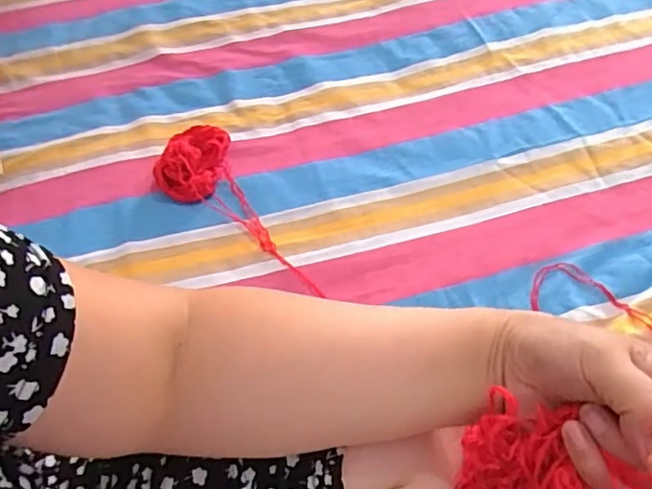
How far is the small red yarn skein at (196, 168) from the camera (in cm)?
65.7
